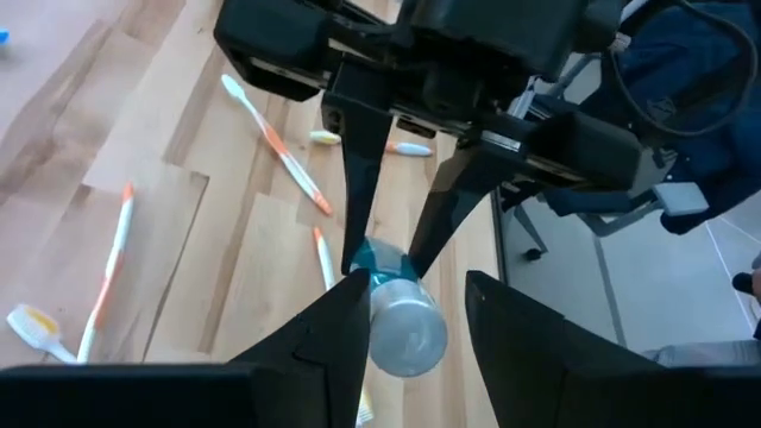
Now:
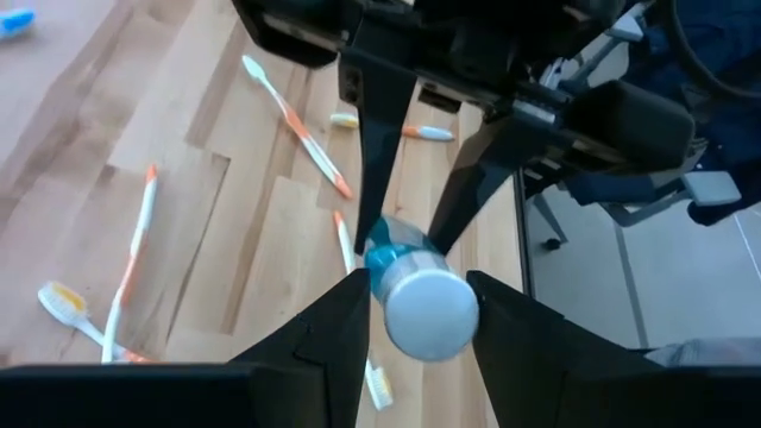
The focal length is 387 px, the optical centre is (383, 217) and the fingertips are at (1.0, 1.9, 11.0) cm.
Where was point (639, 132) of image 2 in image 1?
[593, 155]
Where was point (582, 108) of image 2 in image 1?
[544, 136]
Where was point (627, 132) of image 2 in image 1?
[584, 158]
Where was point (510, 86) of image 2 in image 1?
[478, 119]
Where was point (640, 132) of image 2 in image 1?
[594, 155]
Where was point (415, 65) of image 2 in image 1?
[392, 101]
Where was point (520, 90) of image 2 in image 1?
[487, 123]
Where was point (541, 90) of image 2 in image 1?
[507, 122]
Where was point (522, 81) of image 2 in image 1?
[489, 114]
